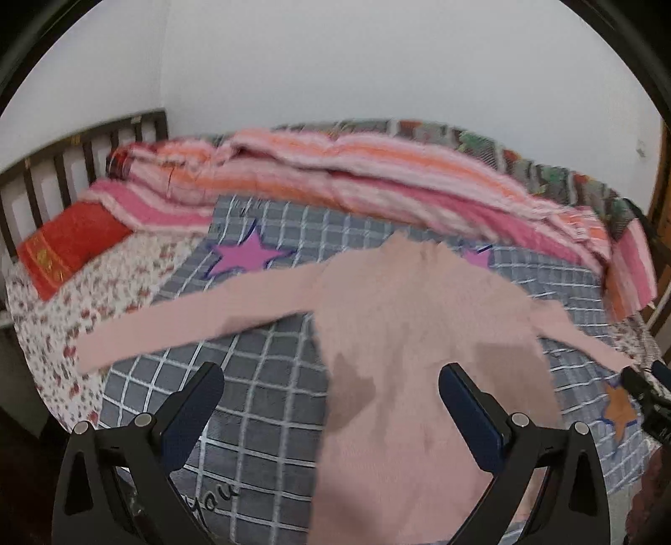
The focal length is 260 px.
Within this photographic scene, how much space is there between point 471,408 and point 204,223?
60.7cm

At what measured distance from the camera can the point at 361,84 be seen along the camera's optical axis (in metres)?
0.569

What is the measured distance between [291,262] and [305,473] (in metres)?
0.346

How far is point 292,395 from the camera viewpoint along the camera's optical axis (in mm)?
256

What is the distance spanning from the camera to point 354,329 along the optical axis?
33.3 cm

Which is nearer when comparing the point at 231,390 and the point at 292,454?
the point at 292,454

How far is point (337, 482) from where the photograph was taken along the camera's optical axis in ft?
0.627

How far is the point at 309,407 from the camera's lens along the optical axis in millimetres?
248

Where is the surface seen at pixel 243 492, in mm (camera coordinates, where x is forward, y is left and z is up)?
(184, 86, -195)

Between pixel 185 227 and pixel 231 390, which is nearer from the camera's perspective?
pixel 231 390

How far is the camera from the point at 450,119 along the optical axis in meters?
0.550

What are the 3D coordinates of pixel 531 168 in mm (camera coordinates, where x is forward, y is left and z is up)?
(520, -582, 361)

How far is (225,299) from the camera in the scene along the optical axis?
348 mm

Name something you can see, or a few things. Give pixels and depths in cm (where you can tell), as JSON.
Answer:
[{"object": "red cushion", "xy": [67, 247]}, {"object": "dark wooden rail", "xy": [58, 164]}, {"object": "grey checked blanket", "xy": [269, 377], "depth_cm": 26.9}, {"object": "pink long-sleeved sweater", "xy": [411, 336], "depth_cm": 33.0}]

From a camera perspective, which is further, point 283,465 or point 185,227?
point 185,227

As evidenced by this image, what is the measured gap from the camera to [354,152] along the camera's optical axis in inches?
19.19

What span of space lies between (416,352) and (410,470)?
14.9cm

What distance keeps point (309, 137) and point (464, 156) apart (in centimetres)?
37.8
